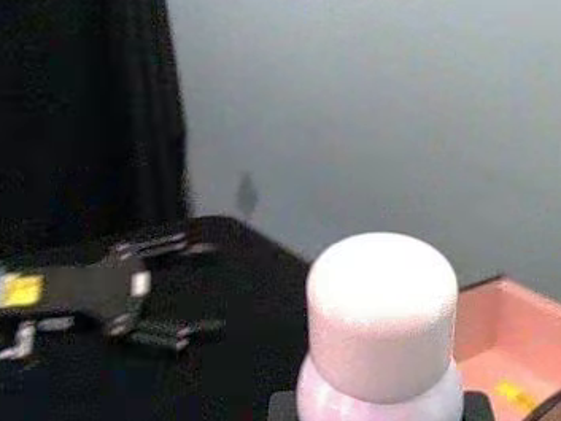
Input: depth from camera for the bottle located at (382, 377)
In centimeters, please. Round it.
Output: 13
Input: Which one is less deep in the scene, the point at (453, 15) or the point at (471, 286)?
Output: point at (471, 286)
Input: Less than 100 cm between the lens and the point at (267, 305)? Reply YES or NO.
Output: YES
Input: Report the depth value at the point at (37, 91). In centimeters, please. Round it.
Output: 96
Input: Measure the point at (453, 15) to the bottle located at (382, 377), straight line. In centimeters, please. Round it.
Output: 44
